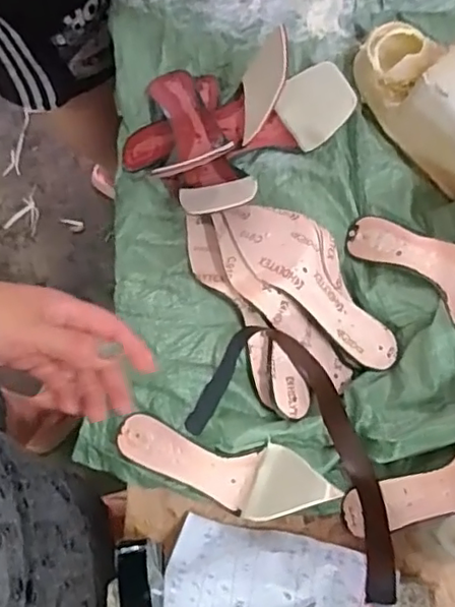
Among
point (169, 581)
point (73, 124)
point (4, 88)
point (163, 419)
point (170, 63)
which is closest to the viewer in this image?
point (169, 581)

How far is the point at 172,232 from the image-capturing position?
0.684m

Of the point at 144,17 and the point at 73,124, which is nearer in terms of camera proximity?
the point at 144,17

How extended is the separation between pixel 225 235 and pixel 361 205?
15.6cm

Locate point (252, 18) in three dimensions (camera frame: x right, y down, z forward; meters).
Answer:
(0.029, -0.327, 0.716)

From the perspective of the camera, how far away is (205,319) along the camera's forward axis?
0.654 m

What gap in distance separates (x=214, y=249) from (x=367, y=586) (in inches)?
14.14

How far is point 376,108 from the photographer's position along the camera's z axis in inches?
27.12

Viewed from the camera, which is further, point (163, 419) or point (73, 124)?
point (73, 124)

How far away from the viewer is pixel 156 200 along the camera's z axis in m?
0.706

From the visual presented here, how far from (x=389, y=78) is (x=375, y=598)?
520 millimetres

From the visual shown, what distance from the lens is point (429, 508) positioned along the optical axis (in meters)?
0.555

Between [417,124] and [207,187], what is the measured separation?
23.3 centimetres

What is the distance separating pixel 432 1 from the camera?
2.372 feet

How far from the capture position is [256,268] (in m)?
0.605

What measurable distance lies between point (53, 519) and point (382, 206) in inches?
18.07

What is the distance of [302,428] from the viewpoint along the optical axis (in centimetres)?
61.1

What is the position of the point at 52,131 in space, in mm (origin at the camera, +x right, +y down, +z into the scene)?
(-417, -410, 1502)

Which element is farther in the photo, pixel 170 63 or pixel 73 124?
pixel 73 124

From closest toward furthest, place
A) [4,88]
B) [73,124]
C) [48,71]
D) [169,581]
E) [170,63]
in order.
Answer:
[169,581]
[170,63]
[48,71]
[4,88]
[73,124]

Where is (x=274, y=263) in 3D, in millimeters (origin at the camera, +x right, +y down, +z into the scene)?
(47, -39, 603)

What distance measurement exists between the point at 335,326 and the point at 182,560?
270 mm

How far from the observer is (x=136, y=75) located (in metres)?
0.746
